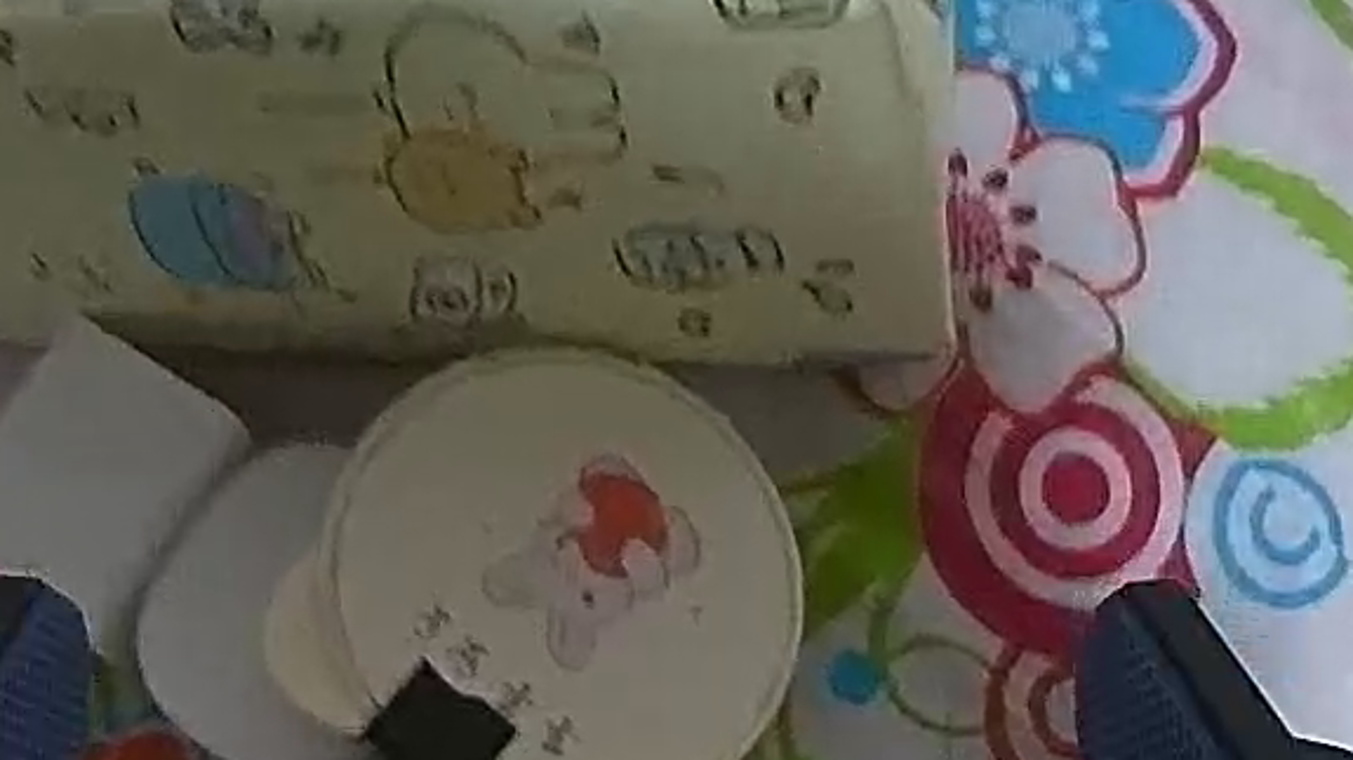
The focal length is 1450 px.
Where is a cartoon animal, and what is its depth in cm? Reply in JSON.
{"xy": [610, 551], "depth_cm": 21.6}
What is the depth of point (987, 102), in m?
0.274
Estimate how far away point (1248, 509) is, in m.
0.224
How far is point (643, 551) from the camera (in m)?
0.217
